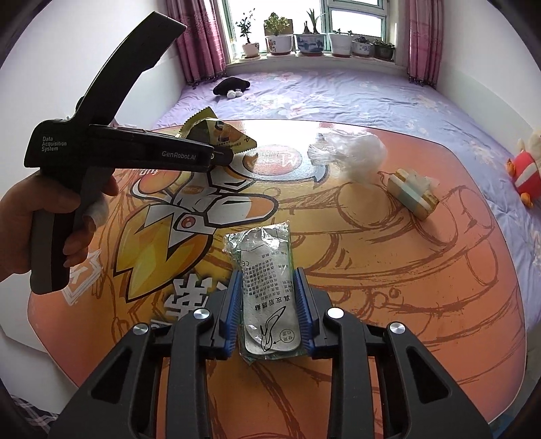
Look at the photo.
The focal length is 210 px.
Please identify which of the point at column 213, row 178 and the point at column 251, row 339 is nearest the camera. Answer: the point at column 251, row 339
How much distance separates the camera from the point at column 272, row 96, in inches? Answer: 39.8 inches
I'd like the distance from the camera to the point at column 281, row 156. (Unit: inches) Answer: 8.6 inches
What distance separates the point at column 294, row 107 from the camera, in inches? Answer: 35.5 inches
